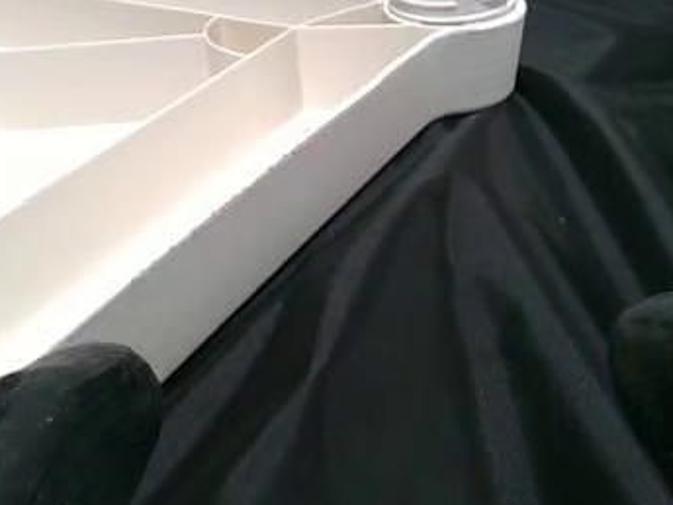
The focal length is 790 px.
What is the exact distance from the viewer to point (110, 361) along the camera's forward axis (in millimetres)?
88

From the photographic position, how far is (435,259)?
0.218m

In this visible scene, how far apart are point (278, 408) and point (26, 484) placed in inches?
4.35

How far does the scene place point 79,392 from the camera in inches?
3.07

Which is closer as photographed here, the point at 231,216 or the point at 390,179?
the point at 231,216

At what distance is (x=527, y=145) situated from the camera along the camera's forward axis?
0.860 ft

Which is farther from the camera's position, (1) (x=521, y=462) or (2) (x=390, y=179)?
(2) (x=390, y=179)

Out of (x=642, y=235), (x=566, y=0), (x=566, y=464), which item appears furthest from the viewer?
(x=566, y=0)

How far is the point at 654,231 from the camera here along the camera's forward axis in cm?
21.9

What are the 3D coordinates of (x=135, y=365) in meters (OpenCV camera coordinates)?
(-0.024, 0.014, 0.094)

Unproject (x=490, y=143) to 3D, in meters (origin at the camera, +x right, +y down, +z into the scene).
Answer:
(0.051, -0.036, 0.264)

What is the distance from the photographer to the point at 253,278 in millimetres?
192

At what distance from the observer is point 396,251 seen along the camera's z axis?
0.220 metres

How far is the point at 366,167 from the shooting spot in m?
0.230

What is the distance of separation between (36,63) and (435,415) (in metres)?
0.180

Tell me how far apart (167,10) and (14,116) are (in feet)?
0.214

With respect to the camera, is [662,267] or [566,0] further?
[566,0]

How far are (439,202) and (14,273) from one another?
123 mm

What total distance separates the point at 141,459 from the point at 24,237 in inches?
3.80

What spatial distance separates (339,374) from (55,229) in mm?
73

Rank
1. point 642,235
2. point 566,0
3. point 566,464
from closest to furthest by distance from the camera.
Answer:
point 566,464, point 642,235, point 566,0

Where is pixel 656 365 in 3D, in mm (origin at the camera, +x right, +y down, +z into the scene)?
(37, 13, 90)

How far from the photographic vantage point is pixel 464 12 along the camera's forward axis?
0.875ft
